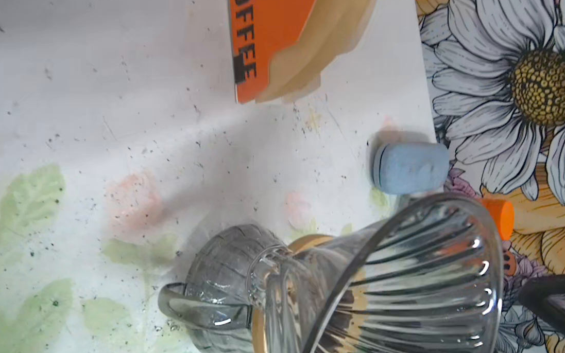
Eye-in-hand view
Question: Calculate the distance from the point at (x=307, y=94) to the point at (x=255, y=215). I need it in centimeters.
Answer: 13.2 centimetres

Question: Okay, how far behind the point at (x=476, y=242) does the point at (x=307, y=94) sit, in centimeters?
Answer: 24.3 centimetres

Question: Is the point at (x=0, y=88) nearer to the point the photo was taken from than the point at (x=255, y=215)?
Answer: yes

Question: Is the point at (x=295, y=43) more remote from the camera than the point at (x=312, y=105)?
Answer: no

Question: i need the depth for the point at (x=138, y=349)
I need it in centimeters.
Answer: 25.5 centimetres

